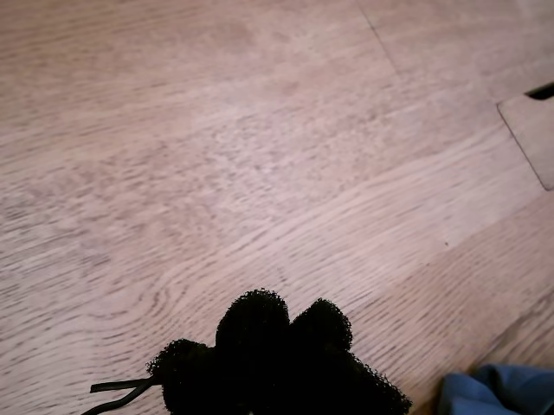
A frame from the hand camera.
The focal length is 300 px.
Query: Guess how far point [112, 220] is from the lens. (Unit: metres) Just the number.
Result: 0.17
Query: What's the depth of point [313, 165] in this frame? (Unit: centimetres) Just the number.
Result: 21
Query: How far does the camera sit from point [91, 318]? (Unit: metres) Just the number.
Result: 0.16
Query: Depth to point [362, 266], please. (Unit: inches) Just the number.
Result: 8
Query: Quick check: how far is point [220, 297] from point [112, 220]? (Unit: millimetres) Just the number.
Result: 77
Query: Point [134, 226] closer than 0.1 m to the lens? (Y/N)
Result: N
